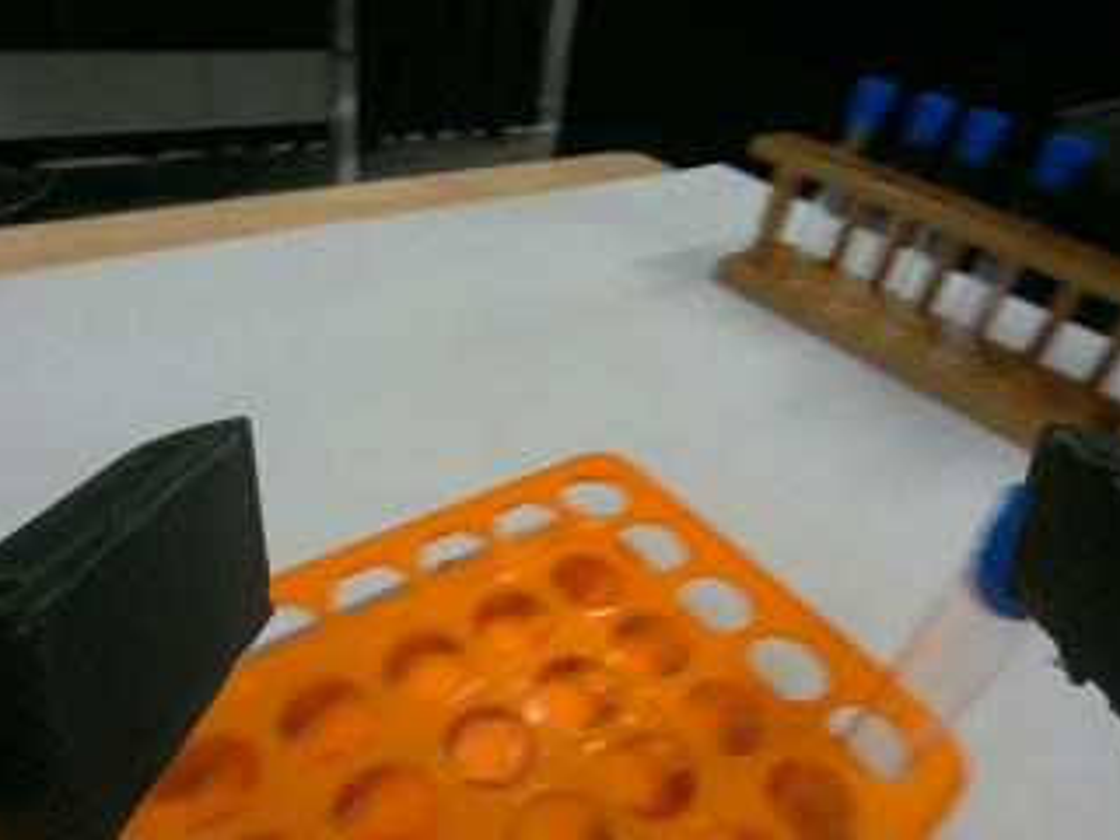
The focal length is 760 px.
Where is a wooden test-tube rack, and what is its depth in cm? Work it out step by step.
Pixel: (1013, 393)
Endpoints: (955, 407), (1026, 221)
Apparent size = √((1026 − 955)² + (407 − 221)²) = 199 px
Actual size ≈ 9.1 cm
Distance from the camera = focal length × actual size / apparent size = 760 × 9.1 / 199 = 34.8 cm
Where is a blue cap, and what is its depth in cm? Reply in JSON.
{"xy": [1065, 155], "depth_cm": 32.6}
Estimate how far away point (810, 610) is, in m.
0.186
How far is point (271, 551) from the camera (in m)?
0.241
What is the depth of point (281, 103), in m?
1.693
